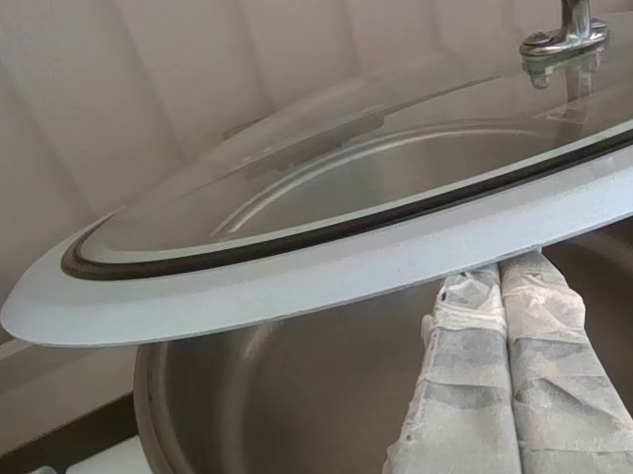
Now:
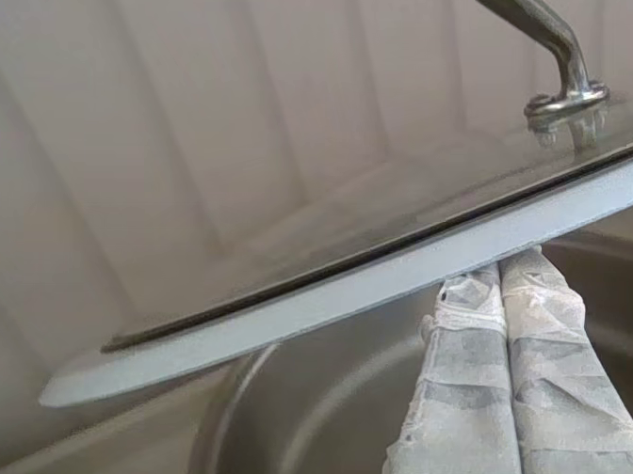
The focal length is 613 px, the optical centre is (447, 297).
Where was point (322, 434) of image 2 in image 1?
[283, 329]
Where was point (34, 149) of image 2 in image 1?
out of view
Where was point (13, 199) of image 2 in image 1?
out of view
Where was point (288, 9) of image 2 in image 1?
out of view
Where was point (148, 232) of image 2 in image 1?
[96, 122]
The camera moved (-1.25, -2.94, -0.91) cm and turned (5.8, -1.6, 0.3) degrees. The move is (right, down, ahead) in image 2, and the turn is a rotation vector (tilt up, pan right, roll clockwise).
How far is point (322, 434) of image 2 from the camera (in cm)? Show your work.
Same point in image 1: (283, 329)
Lens distortion: small
Corrected for the turn = (283, 329) rotated by (-5.8, 1.6, -0.3) degrees = (300, 392)
Shift in y = 392 - 434 = -42 px
Pixels from centre = 392 - 297 = 95 px
Depth = (focal length * move down - pixels from centre * move ahead) / shift = (613 * (-2.94) - 95 * (-0.91)) / (-42) = (-1802.22 - (-86.45)) / (-42) = -1715.77 / (-42) = 40.9 cm
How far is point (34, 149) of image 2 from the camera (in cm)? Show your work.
Same point in image 1: out of view, so can't triangulate
Depth by eye: about 38.8 cm
